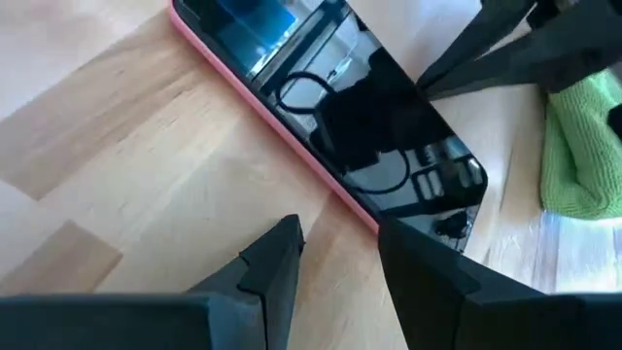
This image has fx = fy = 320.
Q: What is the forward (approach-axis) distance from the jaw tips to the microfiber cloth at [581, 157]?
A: 0.088 m.
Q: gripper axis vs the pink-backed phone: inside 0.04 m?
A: Nope.
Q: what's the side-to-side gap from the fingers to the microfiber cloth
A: Right 0.153 m.
